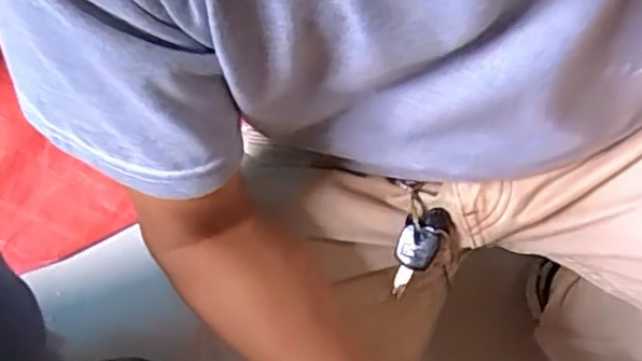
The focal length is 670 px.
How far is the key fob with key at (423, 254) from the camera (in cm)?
48.3
